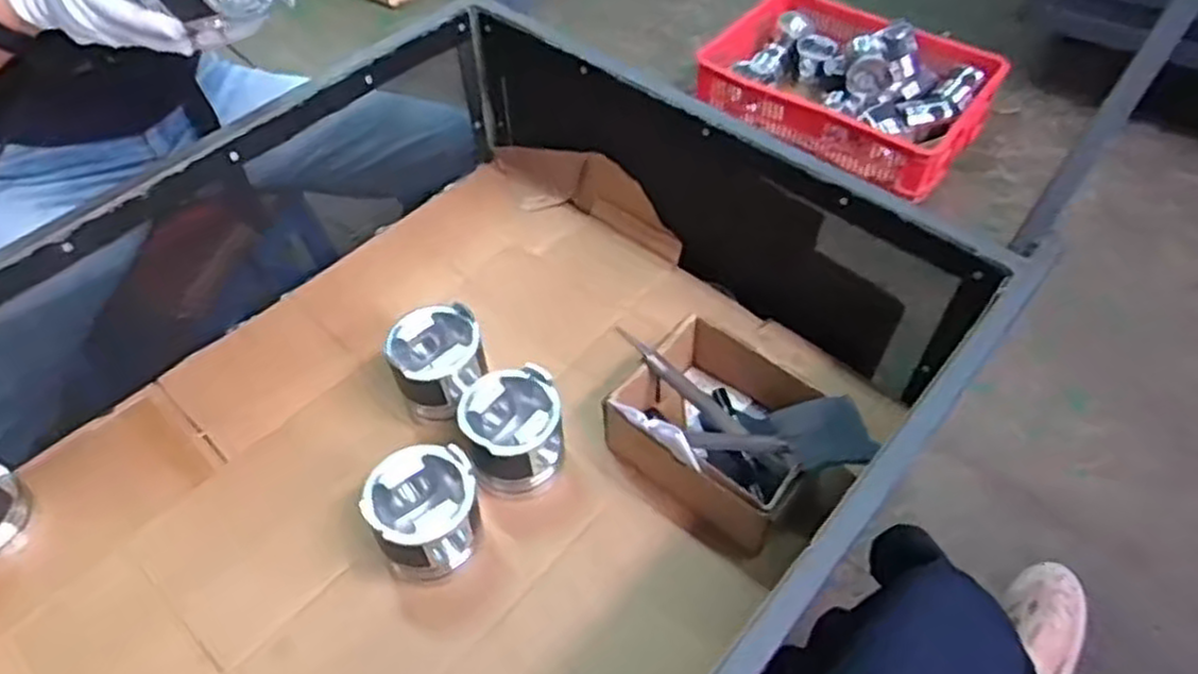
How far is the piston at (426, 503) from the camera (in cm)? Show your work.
Endpoints: (419, 444), (419, 580)
Physical span ≈ 13.0 cm
Span in pixels = 580 - 444 = 136 px
Focal length ≈ 780 px
Depth = focal length * physical span / span in pixels = 780 * 13.0 / 136 = 74.6 cm
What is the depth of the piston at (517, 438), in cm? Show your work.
Endpoints: (512, 368), (512, 495)
Physical span ≈ 13.1 cm
Span in pixels = 495 - 368 = 127 px
Depth = focal length * physical span / span in pixels = 780 * 13.1 / 127 = 80.5 cm
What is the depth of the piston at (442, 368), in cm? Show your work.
Endpoints: (436, 304), (436, 420)
Physical span ≈ 12.8 cm
Span in pixels = 420 - 304 = 116 px
Depth = focal length * physical span / span in pixels = 780 * 12.8 / 116 = 86.1 cm
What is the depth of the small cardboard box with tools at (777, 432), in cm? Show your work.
Endpoints: (615, 328), (810, 474)
Physical span ≈ 24.6 cm
Span in pixels = sqrt((810 - 615)^2 + (474 - 328)^2) = 244 px
Depth = focal length * physical span / span in pixels = 780 * 24.6 / 244 = 78.6 cm
